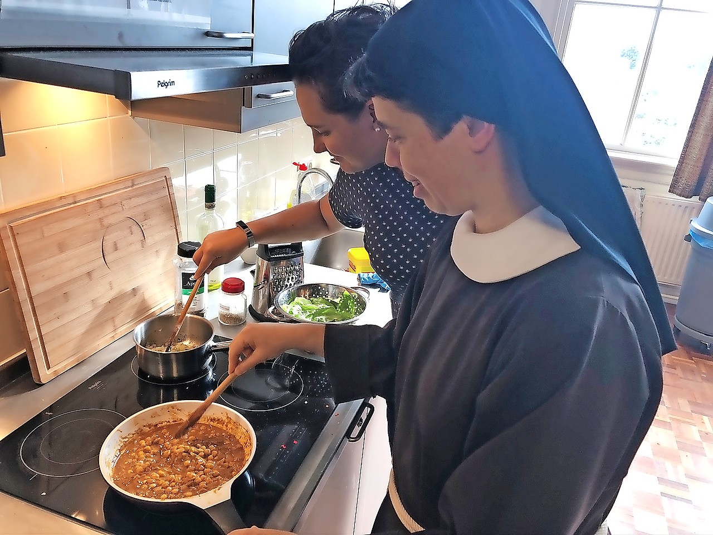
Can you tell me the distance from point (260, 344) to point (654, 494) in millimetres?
1965

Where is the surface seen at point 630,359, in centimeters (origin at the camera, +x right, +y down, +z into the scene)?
(29, 10, 58)

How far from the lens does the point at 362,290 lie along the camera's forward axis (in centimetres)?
162

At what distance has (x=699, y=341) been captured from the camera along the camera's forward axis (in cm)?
343

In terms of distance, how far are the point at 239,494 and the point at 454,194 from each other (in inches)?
23.5

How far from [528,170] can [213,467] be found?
0.71 metres

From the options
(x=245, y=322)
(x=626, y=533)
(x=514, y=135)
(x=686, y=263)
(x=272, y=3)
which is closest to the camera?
(x=514, y=135)

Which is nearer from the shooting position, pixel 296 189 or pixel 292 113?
pixel 292 113

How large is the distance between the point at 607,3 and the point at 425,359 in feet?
12.5

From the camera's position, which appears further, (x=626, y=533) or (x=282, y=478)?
(x=626, y=533)

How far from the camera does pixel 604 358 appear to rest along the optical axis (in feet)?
1.88

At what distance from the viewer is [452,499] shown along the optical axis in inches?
25.5

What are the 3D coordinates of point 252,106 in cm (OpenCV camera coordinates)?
(-23, -36, 122)

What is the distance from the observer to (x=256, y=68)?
999 mm

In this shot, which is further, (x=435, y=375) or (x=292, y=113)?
(x=292, y=113)

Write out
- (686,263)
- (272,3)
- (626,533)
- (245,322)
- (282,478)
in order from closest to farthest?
(282,478)
(272,3)
(245,322)
(626,533)
(686,263)

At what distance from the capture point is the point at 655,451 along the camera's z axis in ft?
8.18

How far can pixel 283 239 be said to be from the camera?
1520mm

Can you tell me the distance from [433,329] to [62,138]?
850 mm

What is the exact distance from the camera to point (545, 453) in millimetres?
576

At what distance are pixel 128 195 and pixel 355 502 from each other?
0.90 meters

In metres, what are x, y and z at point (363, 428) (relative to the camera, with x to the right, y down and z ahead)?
(0.01, 0.34, 1.17)

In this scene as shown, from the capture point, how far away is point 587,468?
0.58 m
